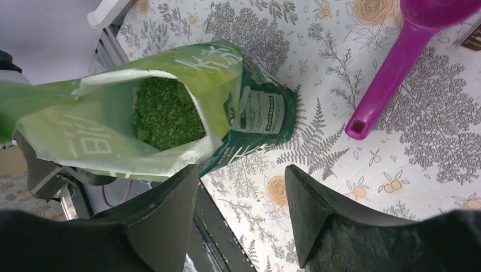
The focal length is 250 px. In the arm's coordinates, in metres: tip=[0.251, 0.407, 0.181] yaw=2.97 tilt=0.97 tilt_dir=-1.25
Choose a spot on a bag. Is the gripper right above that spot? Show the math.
Bag: pixel (255, 107)
Where the gripper would land: (325, 146)
Error right in the picture: about -0.044 m
Error up in the picture: about 0.043 m
Picture right, in the arm's axes = (cos(yaw), sin(yaw)) = (cos(2.97), sin(2.97)) = (-0.985, 0.171)
Picture up, in the arm's axes = (-sin(yaw), cos(yaw)) = (-0.171, -0.985)
Move = error right * picture right + error up * picture up = -0.044 * (-0.985, 0.171) + 0.043 * (-0.171, -0.985) = (0.036, -0.050) m
Goal = tip + move = (0.251, 0.407) + (0.036, -0.050) = (0.287, 0.357) m
Distance to move = sqrt(0.036^2 + (-0.050)^2) = 0.062 m
Lined up (within 0.02 m)? 0.062 >= 0.02, so no
